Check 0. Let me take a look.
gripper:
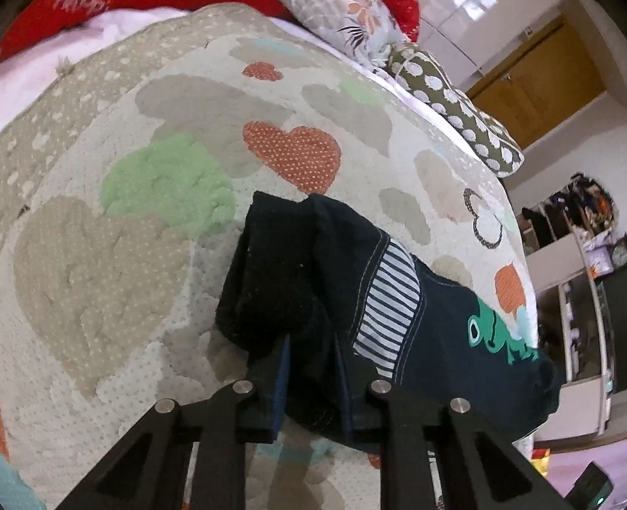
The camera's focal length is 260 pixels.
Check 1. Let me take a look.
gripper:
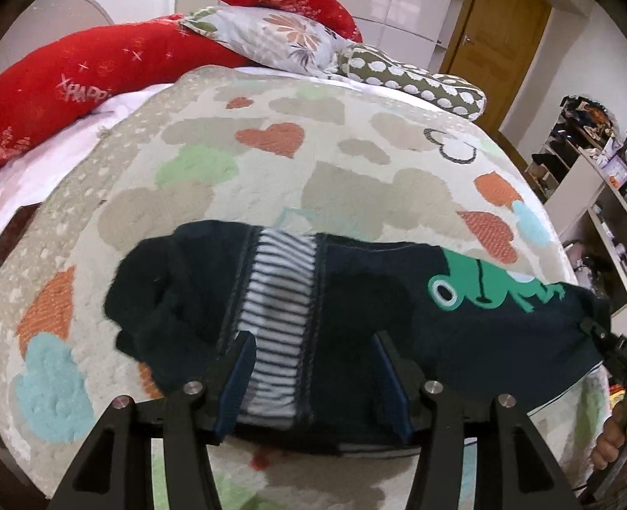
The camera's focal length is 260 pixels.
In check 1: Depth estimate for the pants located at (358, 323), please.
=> 154mm
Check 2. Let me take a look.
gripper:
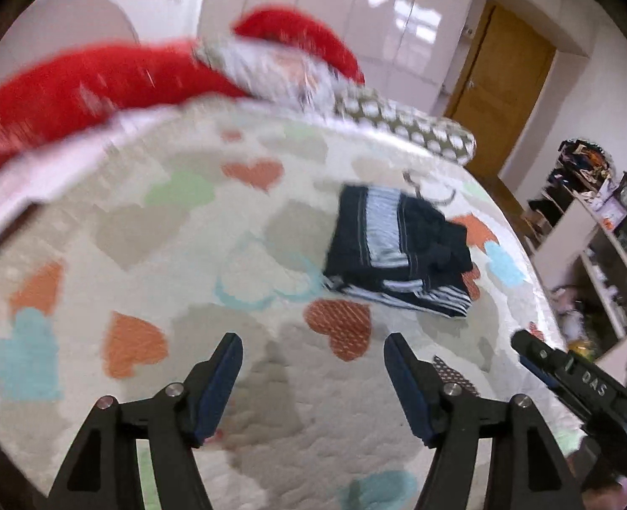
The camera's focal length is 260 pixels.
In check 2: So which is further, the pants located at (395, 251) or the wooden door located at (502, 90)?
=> the wooden door
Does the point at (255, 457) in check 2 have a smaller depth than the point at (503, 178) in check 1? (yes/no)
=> yes
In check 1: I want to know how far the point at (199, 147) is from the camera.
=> 281mm
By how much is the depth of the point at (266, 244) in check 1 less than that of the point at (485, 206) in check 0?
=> 198mm
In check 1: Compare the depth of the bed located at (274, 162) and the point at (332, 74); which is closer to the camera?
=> the bed located at (274, 162)
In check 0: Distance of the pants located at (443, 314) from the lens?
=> 190mm
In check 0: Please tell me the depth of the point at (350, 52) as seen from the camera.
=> 388mm
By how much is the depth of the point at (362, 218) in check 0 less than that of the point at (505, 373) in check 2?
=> 37mm
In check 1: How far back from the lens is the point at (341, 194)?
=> 257mm
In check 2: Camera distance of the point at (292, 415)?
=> 149mm
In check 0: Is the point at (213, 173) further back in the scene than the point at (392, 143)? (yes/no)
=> no
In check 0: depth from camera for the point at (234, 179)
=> 171mm
